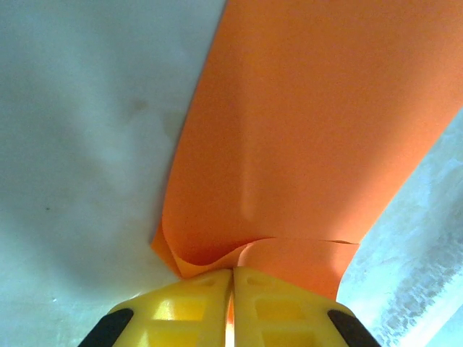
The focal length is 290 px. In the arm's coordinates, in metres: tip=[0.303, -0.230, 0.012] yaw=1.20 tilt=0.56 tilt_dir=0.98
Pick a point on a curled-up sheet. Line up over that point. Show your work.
Curled-up sheet: at (323, 99)
Spot straight below the gripper: (229, 279)
Gap right in the picture ≈ 0.029 m
Gap up in the picture ≈ 0.056 m
Picture right, in the arm's axes = (cos(yaw), sin(yaw)) = (cos(1.20), sin(1.20)) = (0.362, 0.932)
Picture up, in the arm's axes = (-sin(yaw), cos(yaw)) = (-0.932, 0.362)
Move = gap right × picture right + gap up × picture up = 0.029 × (0.362, 0.932) + 0.056 × (-0.932, 0.362) = (-0.042, 0.047) m
New position = tip + move = (0.303, -0.230) + (-0.042, 0.047) = (0.261, -0.183) m
Distance to move = √((-0.042)² + 0.047²) = 0.063 m
Lined up already (within 0.02 m)? 0.063 ≥ 0.02, so no
